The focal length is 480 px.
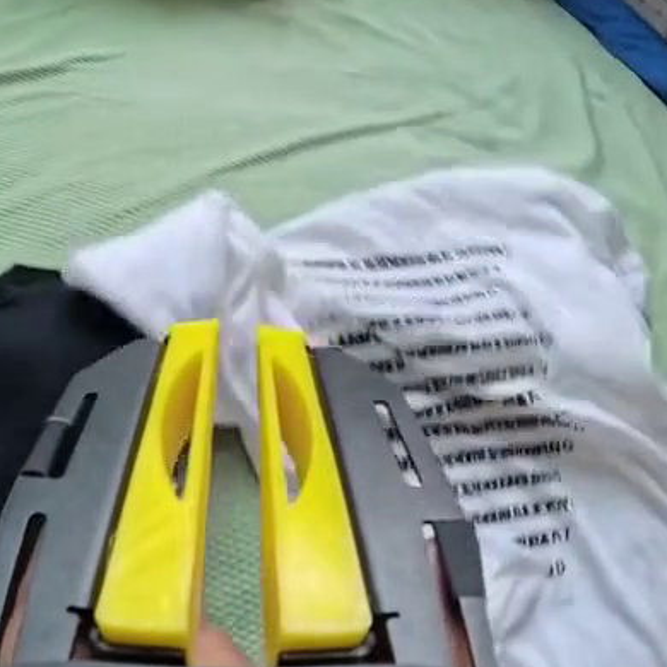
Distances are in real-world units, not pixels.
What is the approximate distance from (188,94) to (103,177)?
207 millimetres

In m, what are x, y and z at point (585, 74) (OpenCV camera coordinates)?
(0.653, -0.639, 1.043)

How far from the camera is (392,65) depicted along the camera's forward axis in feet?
2.61

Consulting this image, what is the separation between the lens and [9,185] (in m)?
0.46

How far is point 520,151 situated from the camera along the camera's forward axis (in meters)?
0.74

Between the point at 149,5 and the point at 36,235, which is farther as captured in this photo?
the point at 149,5

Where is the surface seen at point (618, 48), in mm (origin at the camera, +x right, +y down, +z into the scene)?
(896, -849, 1204)

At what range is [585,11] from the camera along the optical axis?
4.197 ft

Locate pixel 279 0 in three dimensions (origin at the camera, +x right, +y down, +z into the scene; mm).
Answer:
(-83, -687, 862)

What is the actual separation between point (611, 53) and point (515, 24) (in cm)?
38.0

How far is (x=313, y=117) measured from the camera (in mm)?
643

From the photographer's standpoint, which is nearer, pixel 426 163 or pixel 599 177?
pixel 426 163

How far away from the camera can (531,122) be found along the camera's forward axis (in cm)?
81.1

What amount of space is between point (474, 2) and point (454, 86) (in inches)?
22.57

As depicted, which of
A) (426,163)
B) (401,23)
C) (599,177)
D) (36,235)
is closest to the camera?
(36,235)

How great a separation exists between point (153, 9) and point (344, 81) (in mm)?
394

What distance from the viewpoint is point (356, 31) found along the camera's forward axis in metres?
0.85

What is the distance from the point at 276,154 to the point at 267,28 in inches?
15.46

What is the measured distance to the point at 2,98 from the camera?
52.7 cm

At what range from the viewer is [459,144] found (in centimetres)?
70.3

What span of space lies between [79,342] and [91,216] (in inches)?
10.36

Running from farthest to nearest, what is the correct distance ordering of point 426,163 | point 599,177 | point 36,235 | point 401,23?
point 401,23 → point 599,177 → point 426,163 → point 36,235
